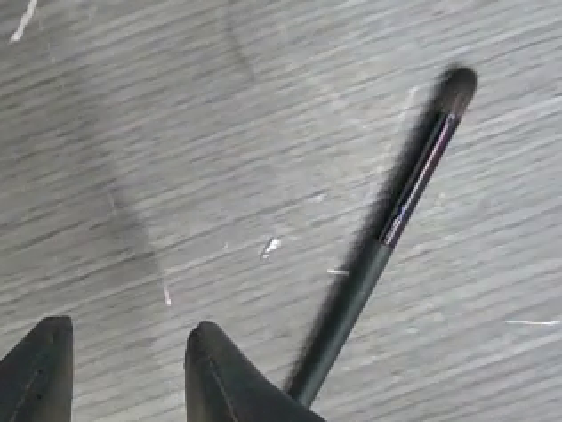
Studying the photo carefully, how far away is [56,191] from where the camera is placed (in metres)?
0.161

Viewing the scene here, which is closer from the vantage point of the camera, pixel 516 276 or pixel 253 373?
pixel 253 373

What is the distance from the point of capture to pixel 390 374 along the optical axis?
0.619ft

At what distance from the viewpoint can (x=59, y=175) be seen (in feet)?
0.526

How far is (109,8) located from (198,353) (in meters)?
0.074

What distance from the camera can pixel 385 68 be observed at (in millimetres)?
169

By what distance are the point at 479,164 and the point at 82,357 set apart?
0.323ft

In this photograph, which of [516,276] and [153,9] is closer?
[153,9]

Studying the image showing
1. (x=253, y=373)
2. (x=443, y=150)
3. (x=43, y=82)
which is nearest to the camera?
(x=253, y=373)

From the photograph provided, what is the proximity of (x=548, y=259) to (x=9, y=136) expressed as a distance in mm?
124

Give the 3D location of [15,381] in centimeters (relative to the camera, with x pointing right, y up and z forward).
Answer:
(-3.7, -2.4, 10.3)

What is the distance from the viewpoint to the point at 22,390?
98 mm

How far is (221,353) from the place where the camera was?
0.397 feet

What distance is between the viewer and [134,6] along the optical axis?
6.09 inches

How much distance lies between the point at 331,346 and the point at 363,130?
50 mm

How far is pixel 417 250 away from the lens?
18.2cm

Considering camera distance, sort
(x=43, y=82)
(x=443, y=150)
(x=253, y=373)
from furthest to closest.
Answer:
1. (x=443, y=150)
2. (x=43, y=82)
3. (x=253, y=373)

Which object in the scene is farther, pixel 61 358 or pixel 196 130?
pixel 196 130

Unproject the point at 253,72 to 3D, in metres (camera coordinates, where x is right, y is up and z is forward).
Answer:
(-0.006, 0.029, 0.163)

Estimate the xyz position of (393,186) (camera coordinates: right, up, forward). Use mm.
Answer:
(24, 5, 176)

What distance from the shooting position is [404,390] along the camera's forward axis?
0.191m

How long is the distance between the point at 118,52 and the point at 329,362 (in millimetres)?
86

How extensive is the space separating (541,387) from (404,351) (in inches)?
1.42
